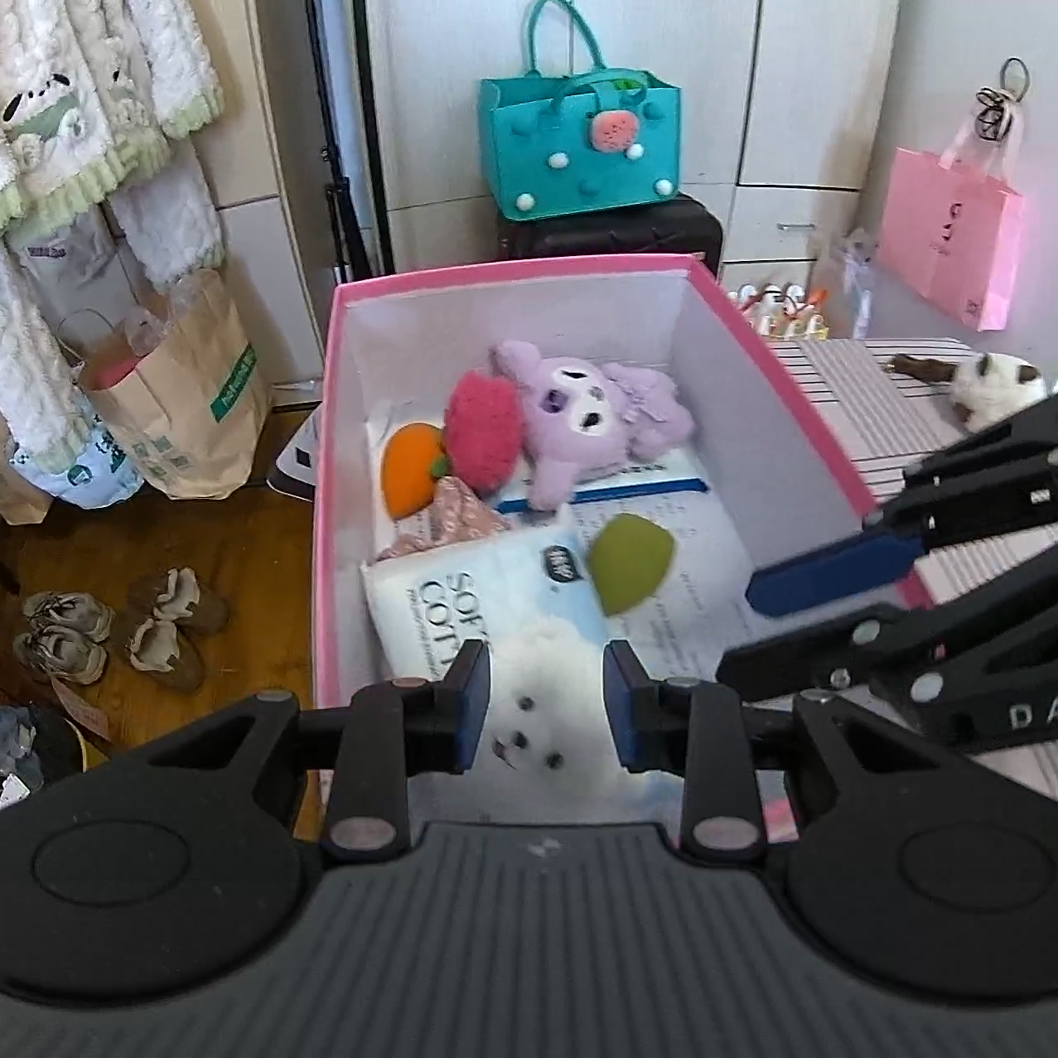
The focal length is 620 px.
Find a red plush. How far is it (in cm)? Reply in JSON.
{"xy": [484, 417], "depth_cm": 30.8}
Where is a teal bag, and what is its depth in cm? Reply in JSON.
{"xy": [594, 140], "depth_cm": 76.4}
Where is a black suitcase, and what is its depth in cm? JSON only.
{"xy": [677, 226], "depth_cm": 89.8}
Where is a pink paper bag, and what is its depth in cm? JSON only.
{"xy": [953, 219], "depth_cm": 82.5}
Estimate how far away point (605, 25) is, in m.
0.779
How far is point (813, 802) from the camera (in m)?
0.076
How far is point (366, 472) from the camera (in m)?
0.327
